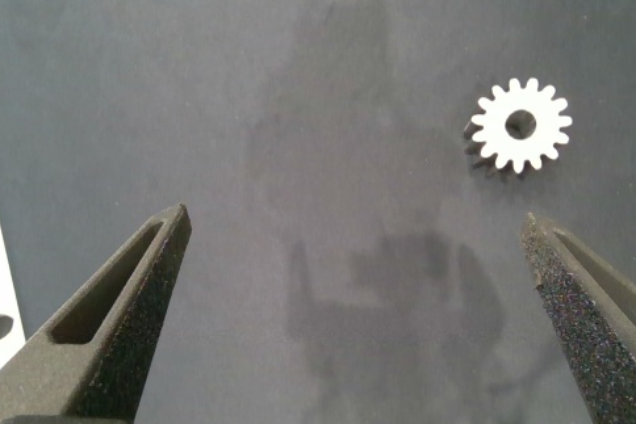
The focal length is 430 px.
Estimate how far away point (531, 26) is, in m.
0.25
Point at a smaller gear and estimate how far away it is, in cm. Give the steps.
Position in the image: (517, 133)
Edge pixels: (495, 165), (544, 88)
Size in the image = √((544 − 495)² + (165 − 88)²) = 91 px
Actual size ≈ 4.8 cm
Depth = focal length × actual size / size in the image = 430 × 4.8 / 91 = 22.7 cm
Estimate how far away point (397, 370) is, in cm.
27.2
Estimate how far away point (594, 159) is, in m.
0.25
